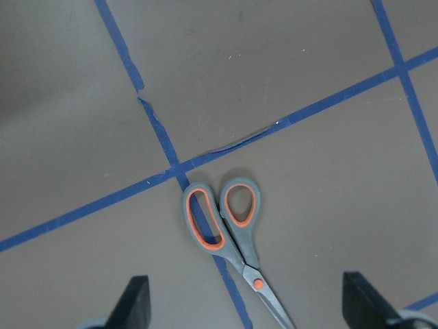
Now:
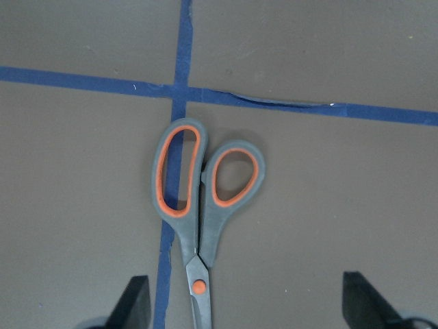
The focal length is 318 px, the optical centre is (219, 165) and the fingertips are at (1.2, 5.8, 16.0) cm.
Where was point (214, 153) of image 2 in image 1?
[220, 196]
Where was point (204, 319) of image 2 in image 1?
[273, 302]
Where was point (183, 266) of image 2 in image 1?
[241, 276]
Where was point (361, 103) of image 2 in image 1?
[295, 110]
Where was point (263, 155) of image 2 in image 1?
[252, 180]
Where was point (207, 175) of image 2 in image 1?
[223, 212]
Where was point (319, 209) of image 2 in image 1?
[307, 192]
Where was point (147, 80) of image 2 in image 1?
[153, 174]
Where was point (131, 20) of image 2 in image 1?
[123, 143]
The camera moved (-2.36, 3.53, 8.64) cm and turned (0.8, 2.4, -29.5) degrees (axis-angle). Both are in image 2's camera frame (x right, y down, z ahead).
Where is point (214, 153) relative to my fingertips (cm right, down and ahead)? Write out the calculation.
Same point in image 1: (220, 196)
Lens distortion: small
Corrected for the turn = (220, 196) rotated by (-0.8, -2.4, 29.5) degrees = (191, 193)
Parallax in y = 193 - 153 = 40 px
Pixels from centre = 193 - 165 = 28 px
Depth = (focal length × move down - pixels from centre × move ahead) / parallax = (318 × 3.53 - 28 × 8.64) / 40 = (1122.54 - 241.92) / 40 = 880.62 / 40 = 22.0 cm
Right of the camera = (x - centre x) × depth / focal length = (214 - 219) × 22.0 / 318 = -0.3 cm
Down from the camera = (y - centre y) × depth / focal length = (153 - 165) × 22.0 / 318 = -0.8 cm
Offset = (right, down, depth) - fingertips = (-0.3, -0.8, 22.0) - (1.2, 5.8, 16.0) = (-1.5, -6.6, 6.0) cm
Would the fingertips close on that exact spot? no
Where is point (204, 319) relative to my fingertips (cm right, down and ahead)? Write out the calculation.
Same point in image 1: (273, 302)
Lens distortion: small
Corrected for the turn = (273, 302) rotated by (-0.8, -2.4, 29.5) degrees = (185, 312)
Parallax in x = 185 - 204 = -19 px
Pixels from centre = 185 - 219 = -34 px
Depth = (focal length × move right - pixels from centre × move ahead) / parallax = (318 × (-2.36) - (-34) × 8.64) / (-19) = (-750.48 - (-293.76)) / (-19) = -456.72 / (-19) = 24.0 cm
Right of the camera = (x - centre x) × depth / focal length = (204 - 219) × 24.0 / 318 = -1.1 cm
Down from the camera = (y - centre y) × depth / focal length = (319 - 165) × 24.0 / 318 = 11.6 cm
Offset = (right, down, depth) - fingertips = (-1.1, 11.6, 24.0) - (1.2, 5.8, 16.0) = (-2.3, 5.8, 8.0) cm
Would the fingertips close on that exact spot? no
